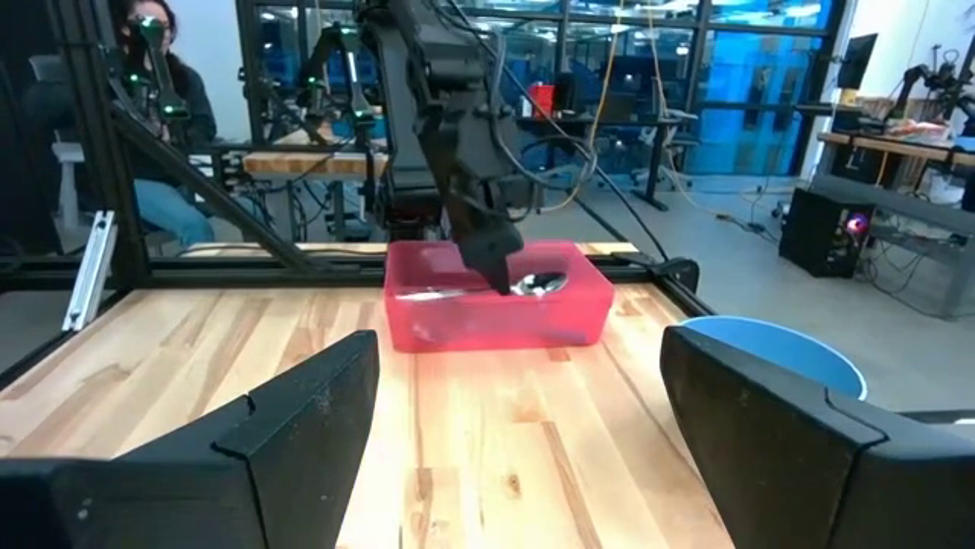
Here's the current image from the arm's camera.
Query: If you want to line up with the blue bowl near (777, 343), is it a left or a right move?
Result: right
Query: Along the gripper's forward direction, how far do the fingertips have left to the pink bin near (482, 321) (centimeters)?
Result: roughly 38.1 cm
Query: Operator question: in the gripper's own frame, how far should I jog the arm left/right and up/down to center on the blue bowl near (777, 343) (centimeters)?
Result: 26.3 cm right, 17.1 cm down
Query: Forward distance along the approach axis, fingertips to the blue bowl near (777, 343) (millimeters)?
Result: roughly 313 mm
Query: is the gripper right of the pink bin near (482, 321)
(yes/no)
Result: yes
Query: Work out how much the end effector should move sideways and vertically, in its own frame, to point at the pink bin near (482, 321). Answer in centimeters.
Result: 1.5 cm left, 18.1 cm down
